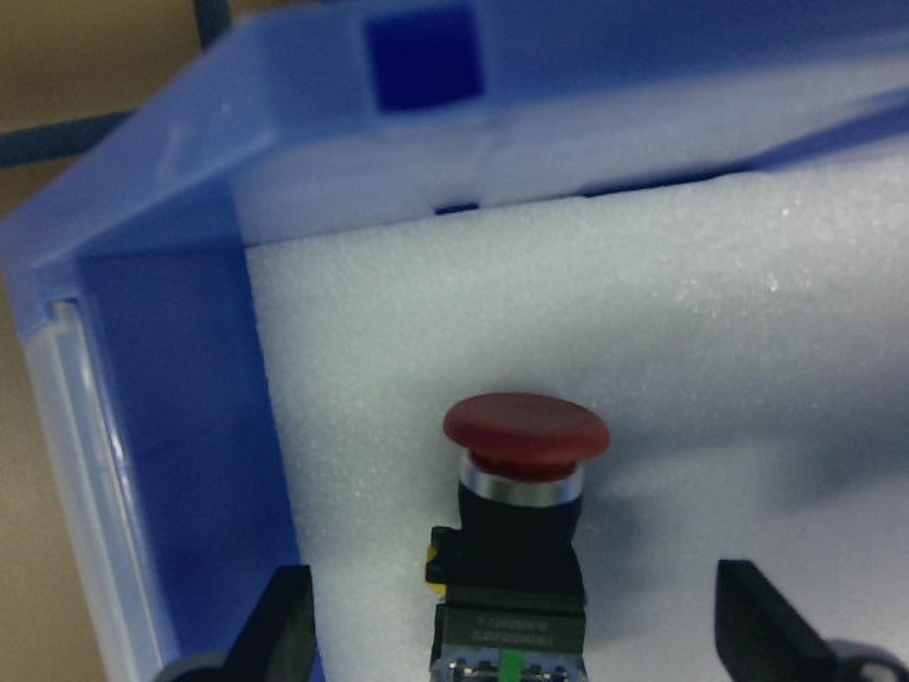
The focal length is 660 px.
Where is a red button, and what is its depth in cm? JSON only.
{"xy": [521, 436], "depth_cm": 14.0}
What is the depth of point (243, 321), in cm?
17.2
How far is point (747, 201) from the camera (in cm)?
16.7
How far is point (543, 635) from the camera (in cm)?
15.0
